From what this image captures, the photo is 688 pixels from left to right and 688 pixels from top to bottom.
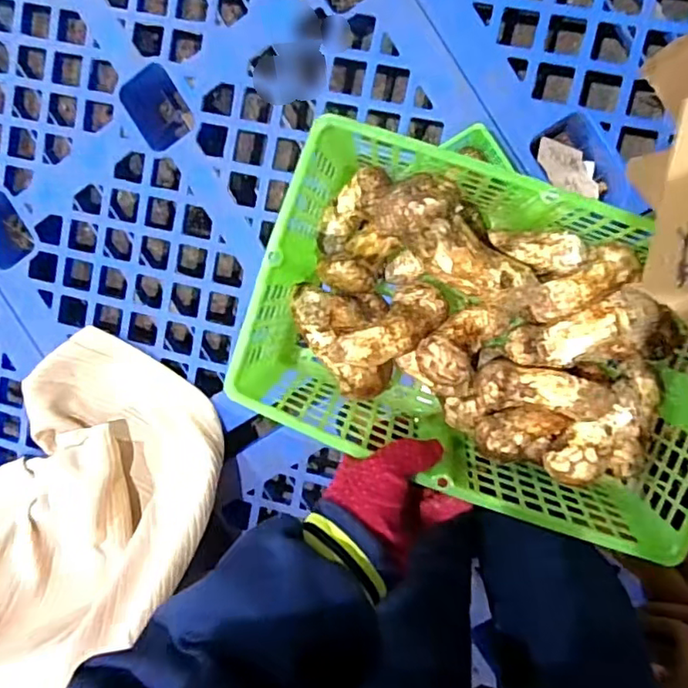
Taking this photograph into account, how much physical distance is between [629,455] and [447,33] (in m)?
0.767

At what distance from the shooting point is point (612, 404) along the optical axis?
16.36 inches

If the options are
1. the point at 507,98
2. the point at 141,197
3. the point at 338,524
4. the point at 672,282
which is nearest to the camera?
the point at 672,282

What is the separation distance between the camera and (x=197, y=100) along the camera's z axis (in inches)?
40.29

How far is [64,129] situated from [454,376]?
1.003 meters

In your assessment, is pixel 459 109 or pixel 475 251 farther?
pixel 459 109

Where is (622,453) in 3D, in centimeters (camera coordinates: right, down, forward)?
(21.2, 8.1, 45.0)

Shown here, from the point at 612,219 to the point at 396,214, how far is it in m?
0.146

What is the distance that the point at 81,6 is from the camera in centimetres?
102.9

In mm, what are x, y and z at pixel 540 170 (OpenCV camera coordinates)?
(334, -298, 967)

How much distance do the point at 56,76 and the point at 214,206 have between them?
399mm

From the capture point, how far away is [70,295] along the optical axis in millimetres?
1172

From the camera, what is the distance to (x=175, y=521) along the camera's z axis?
114.9 centimetres

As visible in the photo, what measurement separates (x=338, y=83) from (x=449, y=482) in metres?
0.918

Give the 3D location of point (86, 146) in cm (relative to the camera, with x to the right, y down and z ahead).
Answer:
(-49.3, -38.1, 109.8)

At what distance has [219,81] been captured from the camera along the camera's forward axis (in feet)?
3.343

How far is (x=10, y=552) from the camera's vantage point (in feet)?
3.730

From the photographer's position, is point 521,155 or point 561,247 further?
point 521,155

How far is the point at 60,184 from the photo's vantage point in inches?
43.98

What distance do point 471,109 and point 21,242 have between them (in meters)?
0.929

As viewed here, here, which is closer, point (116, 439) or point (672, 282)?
point (672, 282)

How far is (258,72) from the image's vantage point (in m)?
1.002

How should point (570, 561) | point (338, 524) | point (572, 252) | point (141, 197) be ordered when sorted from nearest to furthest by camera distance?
point (338, 524), point (572, 252), point (570, 561), point (141, 197)
